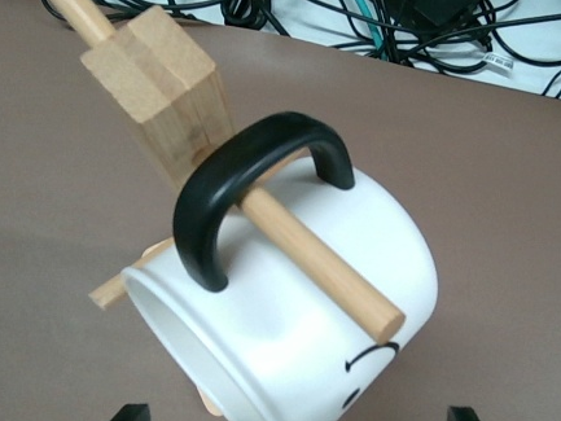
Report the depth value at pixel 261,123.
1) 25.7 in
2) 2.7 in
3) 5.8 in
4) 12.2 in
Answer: 3
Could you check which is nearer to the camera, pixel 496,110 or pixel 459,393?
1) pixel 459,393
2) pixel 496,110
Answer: 1
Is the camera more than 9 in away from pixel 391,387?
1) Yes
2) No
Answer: 1
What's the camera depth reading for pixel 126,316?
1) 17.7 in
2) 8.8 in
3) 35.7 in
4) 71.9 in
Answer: 1
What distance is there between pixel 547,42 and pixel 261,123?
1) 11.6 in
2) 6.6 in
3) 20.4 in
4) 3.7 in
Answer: 3
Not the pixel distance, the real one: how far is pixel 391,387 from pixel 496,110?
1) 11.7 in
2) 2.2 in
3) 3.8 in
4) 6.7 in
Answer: 1
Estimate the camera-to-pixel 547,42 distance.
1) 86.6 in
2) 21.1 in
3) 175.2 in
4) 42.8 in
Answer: 2
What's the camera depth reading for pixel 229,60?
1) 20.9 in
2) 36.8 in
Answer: 1
